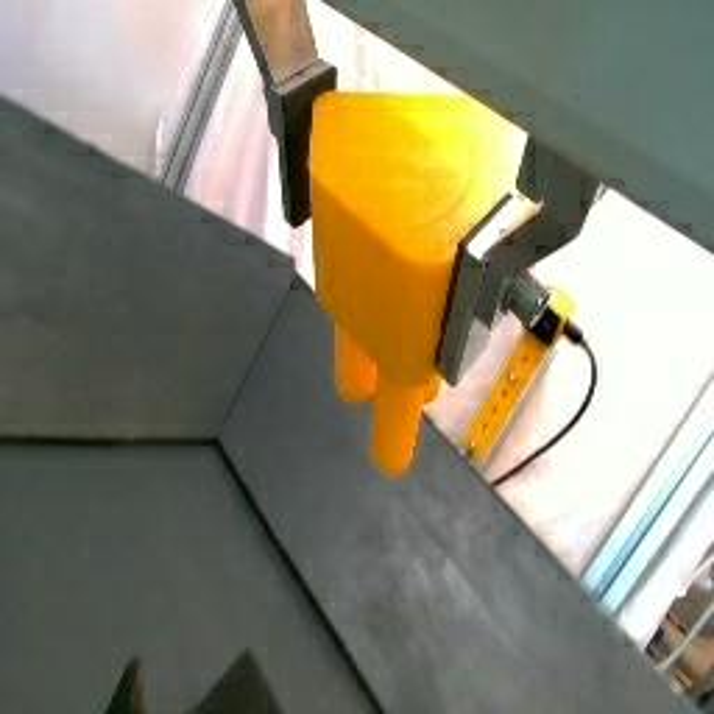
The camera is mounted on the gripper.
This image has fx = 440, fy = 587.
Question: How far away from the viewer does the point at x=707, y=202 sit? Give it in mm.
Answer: The depth is 60 millimetres.

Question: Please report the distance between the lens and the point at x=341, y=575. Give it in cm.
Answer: Roughly 42.4 centimetres.

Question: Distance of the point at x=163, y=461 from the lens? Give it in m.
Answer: It's 0.435 metres away.

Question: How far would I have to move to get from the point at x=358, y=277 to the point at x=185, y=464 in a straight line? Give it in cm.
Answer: My estimate is 38.4 centimetres.

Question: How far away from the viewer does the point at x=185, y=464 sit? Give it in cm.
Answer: The depth is 45.4 centimetres.

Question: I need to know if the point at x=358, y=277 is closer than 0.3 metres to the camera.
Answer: Yes.

